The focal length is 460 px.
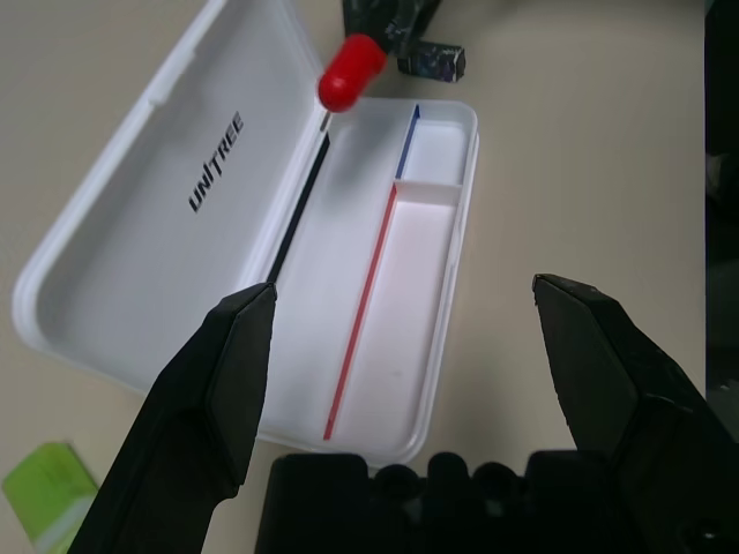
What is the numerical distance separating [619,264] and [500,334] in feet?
0.221

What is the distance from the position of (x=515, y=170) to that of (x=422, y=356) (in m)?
0.120

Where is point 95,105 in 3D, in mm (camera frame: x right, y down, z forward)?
(-196, -125, 320)

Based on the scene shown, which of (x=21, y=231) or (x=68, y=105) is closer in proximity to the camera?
(x=21, y=231)

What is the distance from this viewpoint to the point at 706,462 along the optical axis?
2.56 inches

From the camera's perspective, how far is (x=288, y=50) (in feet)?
0.746

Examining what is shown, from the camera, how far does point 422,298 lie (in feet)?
0.700

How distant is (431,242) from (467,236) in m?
0.019

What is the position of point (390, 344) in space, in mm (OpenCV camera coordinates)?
(9, 29, 204)

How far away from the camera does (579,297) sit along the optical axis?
0.098m

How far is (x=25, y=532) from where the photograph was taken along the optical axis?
0.178 metres

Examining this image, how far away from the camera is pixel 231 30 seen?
18.8 cm

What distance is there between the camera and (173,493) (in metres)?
0.073

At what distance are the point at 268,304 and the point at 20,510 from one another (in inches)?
6.15

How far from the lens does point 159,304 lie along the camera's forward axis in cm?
16.7

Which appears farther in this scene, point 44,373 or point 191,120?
point 44,373

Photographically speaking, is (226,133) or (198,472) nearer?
(198,472)

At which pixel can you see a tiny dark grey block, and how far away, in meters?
(435, 60), 0.284 meters
